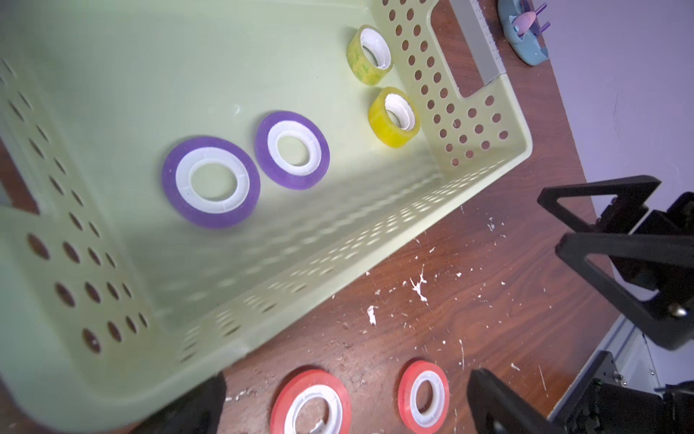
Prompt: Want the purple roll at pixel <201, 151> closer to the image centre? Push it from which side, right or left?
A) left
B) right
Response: A)

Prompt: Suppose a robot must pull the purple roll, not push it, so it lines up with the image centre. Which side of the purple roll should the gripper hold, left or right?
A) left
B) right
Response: B)

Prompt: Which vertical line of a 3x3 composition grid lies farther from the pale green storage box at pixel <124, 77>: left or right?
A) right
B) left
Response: A)

